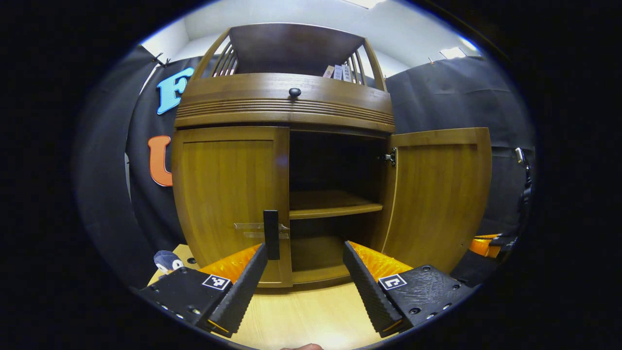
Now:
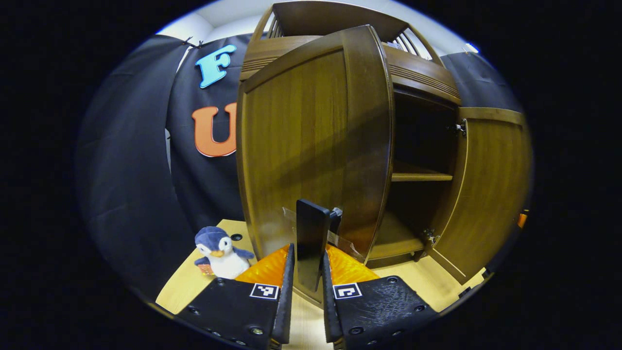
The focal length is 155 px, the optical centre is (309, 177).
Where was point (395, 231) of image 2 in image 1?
[335, 255]
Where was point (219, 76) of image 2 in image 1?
[174, 103]
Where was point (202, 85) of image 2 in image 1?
[158, 111]
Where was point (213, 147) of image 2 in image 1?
[165, 177]
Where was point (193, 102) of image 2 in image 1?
[149, 128]
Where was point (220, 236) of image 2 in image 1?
[173, 259]
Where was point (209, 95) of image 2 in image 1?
[163, 121]
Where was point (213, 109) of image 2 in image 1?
[166, 138]
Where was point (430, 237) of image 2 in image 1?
hidden
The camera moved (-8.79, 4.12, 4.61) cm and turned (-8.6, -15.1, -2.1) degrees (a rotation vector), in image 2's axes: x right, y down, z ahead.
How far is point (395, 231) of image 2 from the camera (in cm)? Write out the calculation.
Match in image 1: (335, 255)
Lens distortion: too large to triangulate
Depth by eye ≈ 48.0 cm
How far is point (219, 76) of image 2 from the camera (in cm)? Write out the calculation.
Match in image 1: (174, 103)
Lens distortion: too large to triangulate
Depth by eye ≈ 53.2 cm
